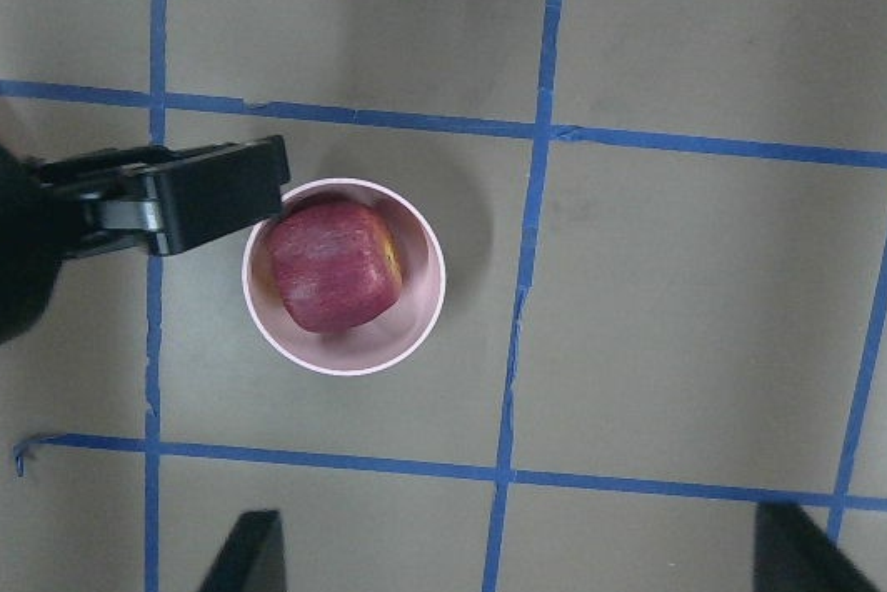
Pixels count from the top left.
To center the apple on the tool axis, the gripper moves 0.08 m to the left and 0.01 m up.
The lateral shift required before the jaws line up with the bowl @ column 377, row 344 is 0.06 m to the left.
In the pointing direction, the distance still to close between the jaws and the apple is 0.29 m.
